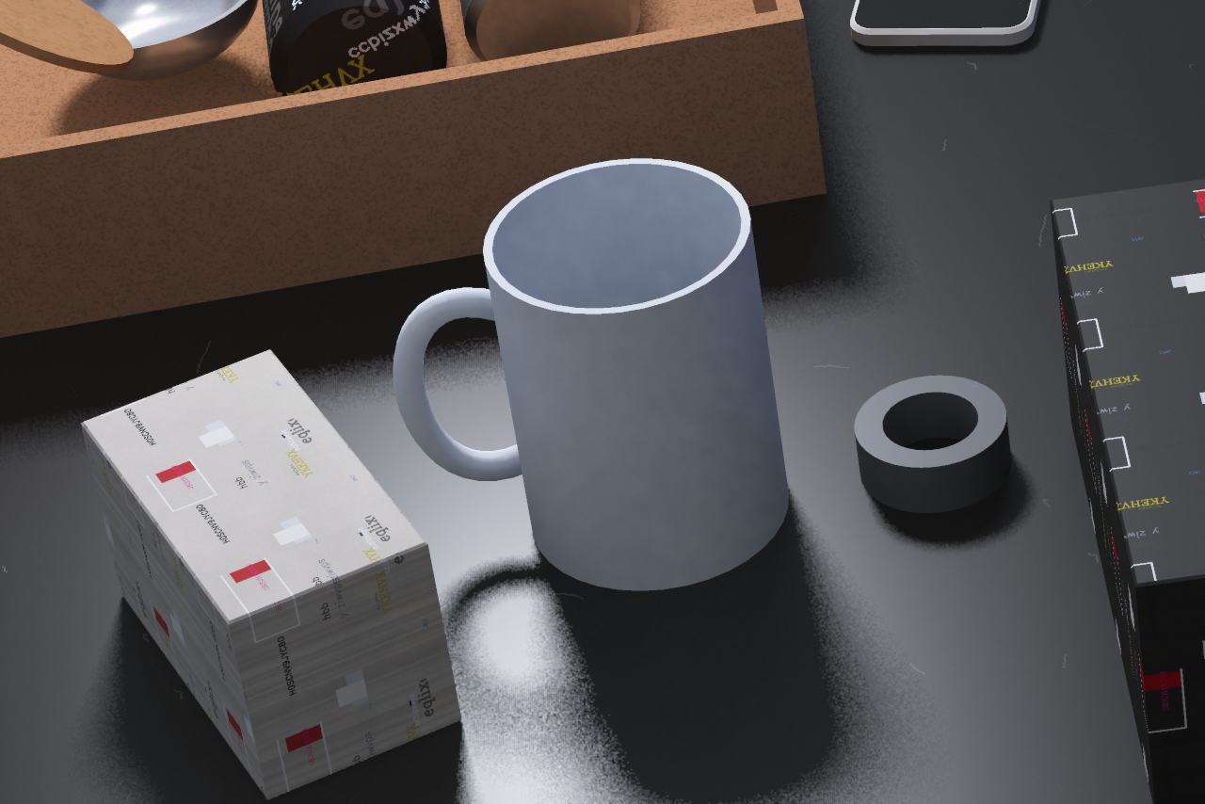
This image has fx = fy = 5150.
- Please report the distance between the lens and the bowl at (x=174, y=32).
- Close to 1.97 m.
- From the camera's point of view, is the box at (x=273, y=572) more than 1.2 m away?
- Yes
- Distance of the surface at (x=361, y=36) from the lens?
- Approximately 1.89 m.
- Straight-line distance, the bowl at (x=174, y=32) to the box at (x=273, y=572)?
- They're about 0.42 m apart.
